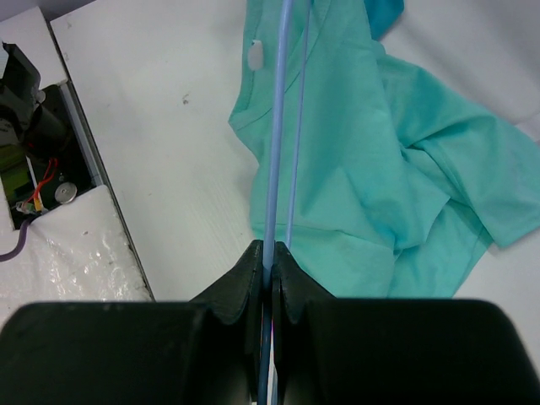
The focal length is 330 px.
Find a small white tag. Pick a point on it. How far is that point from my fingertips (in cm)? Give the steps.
Where the fingertips would meet: at (267, 247), depth ≈ 14.9 cm
Small white tag: at (256, 55), depth ≈ 30.4 cm
Ahead = object depth − fingertip depth = 30.4 − 14.9 = 15.5 cm
Right of the fingertips ≈ -1.0 cm
Down from the fingertips ≈ -15.5 cm
Distance = √(ahead² + right² + down²) = √(15.5² + (-1.0)² + (-15.5)²) = 21.9 cm
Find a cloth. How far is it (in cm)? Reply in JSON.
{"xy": [415, 177], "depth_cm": 36.7}
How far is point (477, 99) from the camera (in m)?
0.428
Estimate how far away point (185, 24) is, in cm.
52.7
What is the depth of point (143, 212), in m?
0.418
